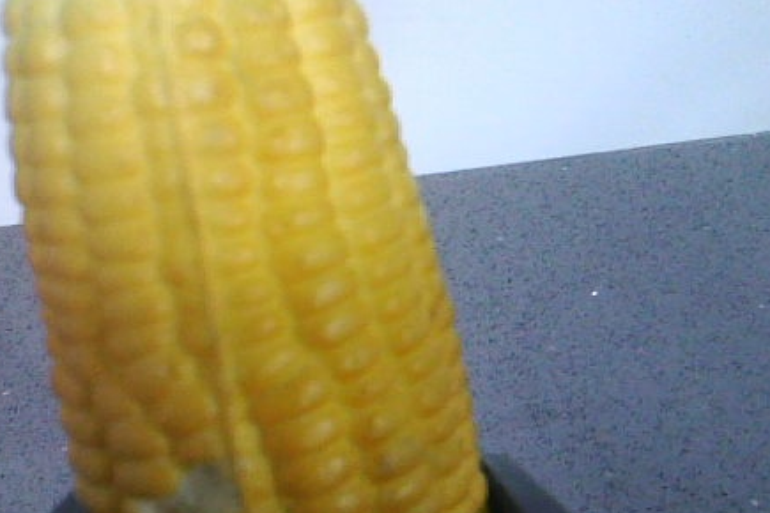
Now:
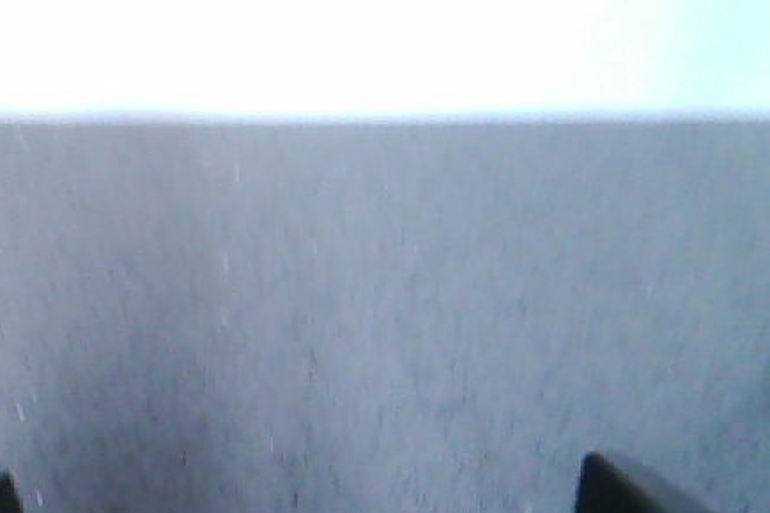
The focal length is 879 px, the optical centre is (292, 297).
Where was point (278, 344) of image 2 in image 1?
hidden
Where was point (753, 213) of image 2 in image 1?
out of view
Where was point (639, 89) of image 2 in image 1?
[732, 109]
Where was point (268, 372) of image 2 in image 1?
hidden
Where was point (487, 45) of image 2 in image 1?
[573, 90]
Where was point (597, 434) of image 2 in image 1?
[718, 456]
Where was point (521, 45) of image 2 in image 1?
[606, 86]
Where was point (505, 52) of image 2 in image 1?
[591, 94]
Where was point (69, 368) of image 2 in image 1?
hidden
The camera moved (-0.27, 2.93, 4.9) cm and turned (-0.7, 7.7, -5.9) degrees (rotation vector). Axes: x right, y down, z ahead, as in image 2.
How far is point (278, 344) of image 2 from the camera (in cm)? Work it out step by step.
Same point in image 1: hidden, so can't triangulate
Depth by eye: about 46.2 cm
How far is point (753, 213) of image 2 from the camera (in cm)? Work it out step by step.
Same point in image 1: out of view, so can't triangulate
Depth by eye: about 54.4 cm
